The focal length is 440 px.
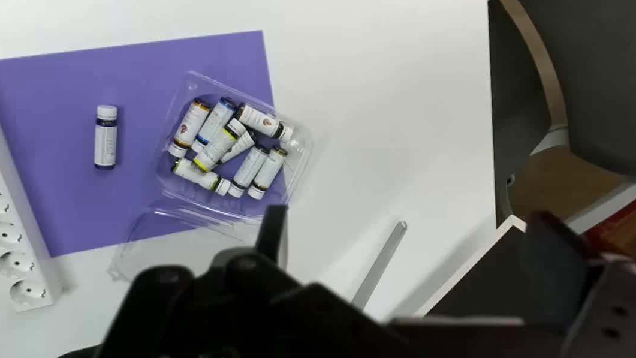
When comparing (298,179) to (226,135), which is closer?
(226,135)

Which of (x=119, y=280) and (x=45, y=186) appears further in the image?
(x=119, y=280)

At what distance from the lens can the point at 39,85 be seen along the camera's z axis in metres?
0.526

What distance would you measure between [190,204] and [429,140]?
372mm

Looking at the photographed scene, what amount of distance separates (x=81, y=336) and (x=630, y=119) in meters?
1.065

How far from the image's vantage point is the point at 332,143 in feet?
2.125

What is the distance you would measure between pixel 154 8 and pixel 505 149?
851mm

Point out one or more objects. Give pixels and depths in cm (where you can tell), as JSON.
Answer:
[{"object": "single white cylinder", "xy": [106, 141], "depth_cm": 54.6}, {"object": "clear tray", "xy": [221, 207]}]

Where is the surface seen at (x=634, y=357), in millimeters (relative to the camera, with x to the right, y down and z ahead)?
(55, 31, 77)

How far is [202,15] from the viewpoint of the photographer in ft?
1.785

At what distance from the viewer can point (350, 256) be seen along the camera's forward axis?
28.57 inches

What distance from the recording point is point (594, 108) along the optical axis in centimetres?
93.2

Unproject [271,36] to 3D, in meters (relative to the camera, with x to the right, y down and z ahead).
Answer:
(-0.061, -0.186, 0.573)

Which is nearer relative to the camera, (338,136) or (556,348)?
(556,348)

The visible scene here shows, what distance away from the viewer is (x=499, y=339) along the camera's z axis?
0.091m

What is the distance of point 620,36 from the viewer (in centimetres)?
80.9

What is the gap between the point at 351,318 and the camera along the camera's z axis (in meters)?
0.088

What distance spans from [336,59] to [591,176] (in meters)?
1.256
